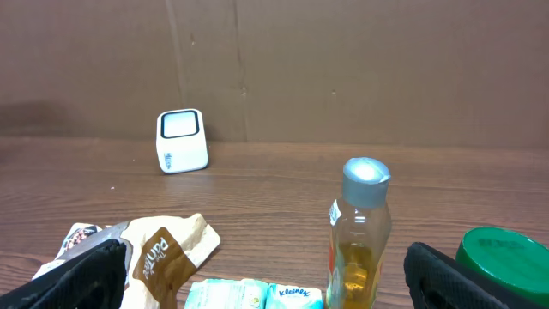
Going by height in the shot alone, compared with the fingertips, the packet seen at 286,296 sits lower.
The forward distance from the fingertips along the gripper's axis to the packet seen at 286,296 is 0.105 metres.
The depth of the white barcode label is 0.208 metres.
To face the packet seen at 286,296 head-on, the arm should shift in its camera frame down.
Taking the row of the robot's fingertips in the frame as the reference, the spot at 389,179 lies above it.
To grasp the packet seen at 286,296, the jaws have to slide right.
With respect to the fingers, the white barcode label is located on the right.
